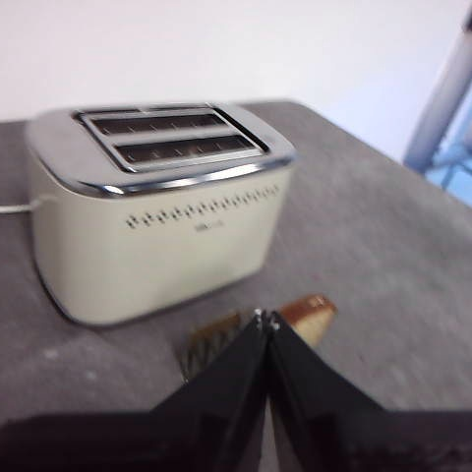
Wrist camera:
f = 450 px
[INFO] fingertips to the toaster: 10.3 inches
